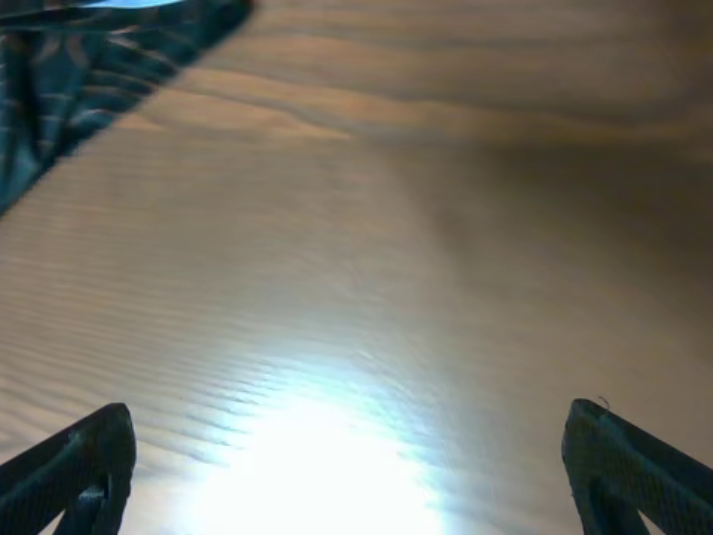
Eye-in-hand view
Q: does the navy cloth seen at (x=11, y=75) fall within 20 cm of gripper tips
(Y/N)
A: N
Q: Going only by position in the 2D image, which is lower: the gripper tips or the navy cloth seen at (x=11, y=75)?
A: the gripper tips
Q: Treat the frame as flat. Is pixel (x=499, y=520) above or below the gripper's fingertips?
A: below
